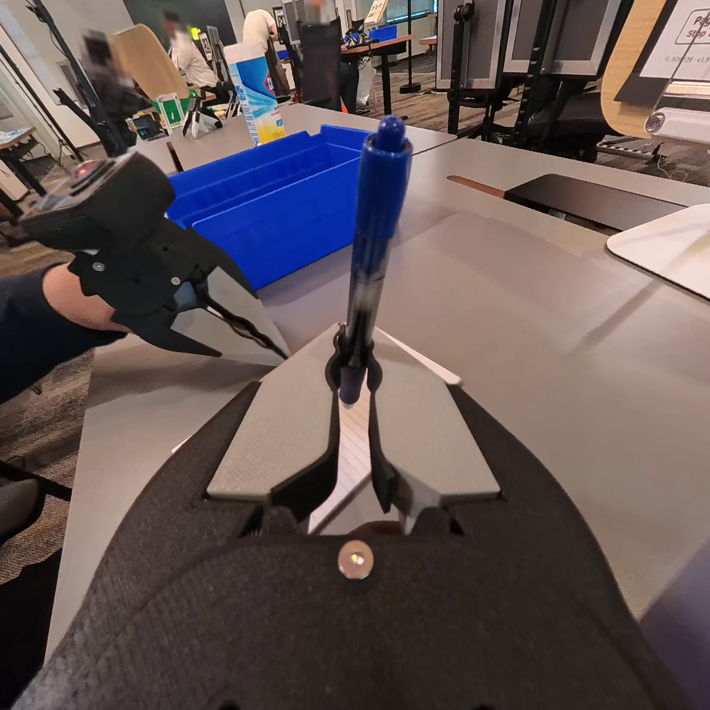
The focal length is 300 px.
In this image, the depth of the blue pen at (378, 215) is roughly 6.7 cm.
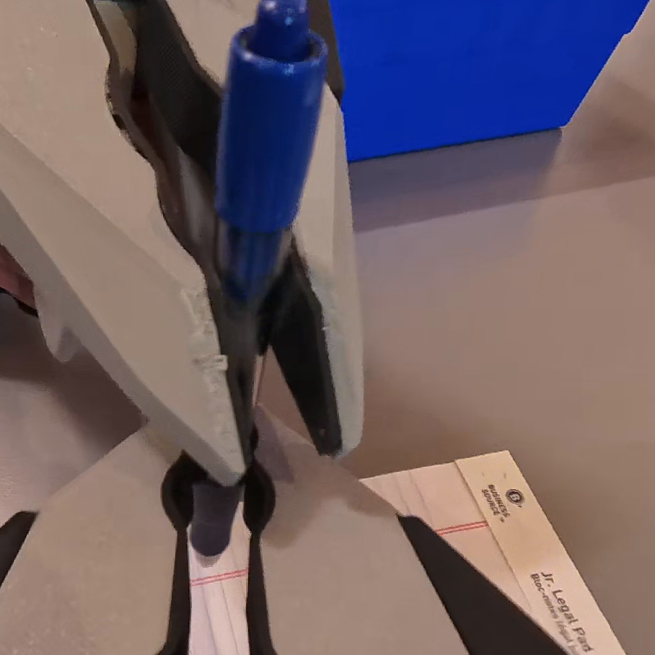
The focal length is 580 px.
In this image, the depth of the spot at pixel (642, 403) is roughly 26.5 cm.
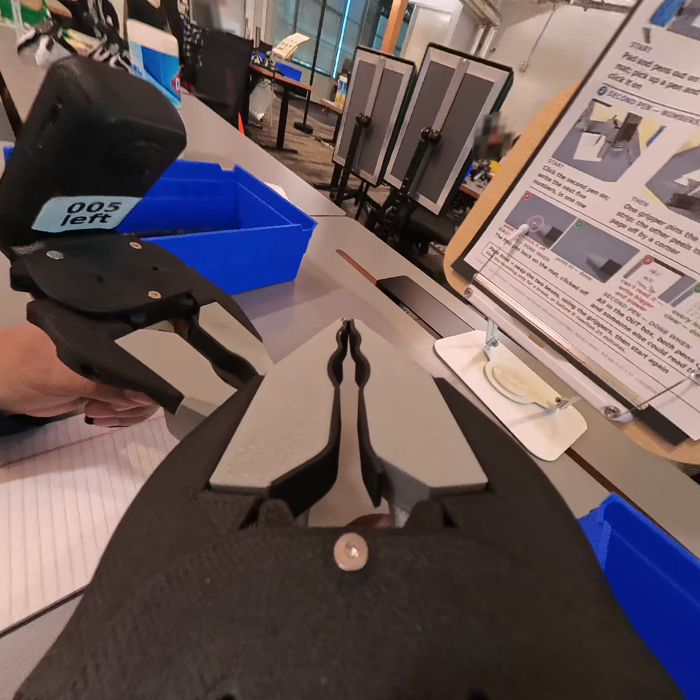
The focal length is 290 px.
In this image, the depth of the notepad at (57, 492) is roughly 20.7 cm.
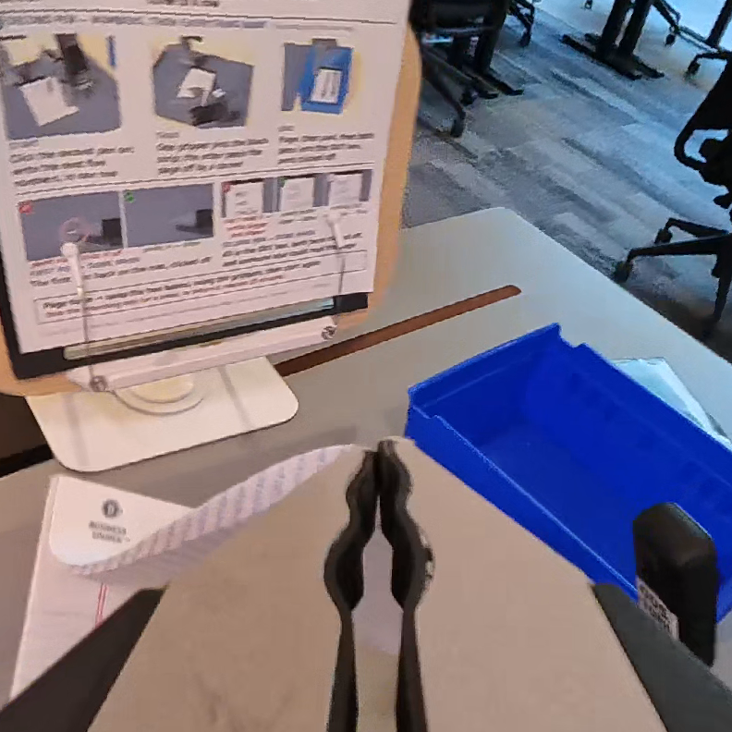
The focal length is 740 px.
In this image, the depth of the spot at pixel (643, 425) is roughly 70.1 cm.
